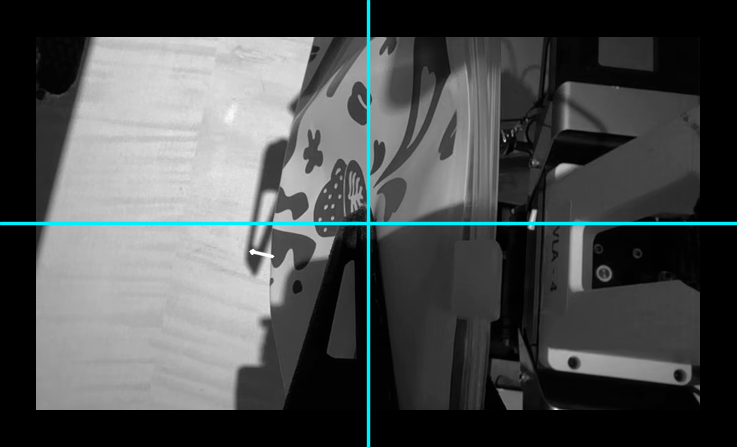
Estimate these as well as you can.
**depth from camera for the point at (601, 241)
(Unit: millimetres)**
450 millimeters.

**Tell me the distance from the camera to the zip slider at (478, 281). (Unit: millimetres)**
70 millimeters.

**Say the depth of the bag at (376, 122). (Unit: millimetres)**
123 millimeters.

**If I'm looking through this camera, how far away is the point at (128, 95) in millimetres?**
267 millimeters.

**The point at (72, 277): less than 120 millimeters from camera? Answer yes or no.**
No.

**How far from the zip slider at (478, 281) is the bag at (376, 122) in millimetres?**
66 millimeters.

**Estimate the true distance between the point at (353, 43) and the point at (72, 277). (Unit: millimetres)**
207 millimeters.

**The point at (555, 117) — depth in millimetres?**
459 millimeters.

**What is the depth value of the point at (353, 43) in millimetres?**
152 millimeters.

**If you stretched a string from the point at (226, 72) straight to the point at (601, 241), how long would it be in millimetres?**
376 millimeters.

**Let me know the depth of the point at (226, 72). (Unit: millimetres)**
278 millimeters.

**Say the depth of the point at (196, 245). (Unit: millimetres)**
254 millimeters.

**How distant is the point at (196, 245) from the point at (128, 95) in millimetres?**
104 millimeters.

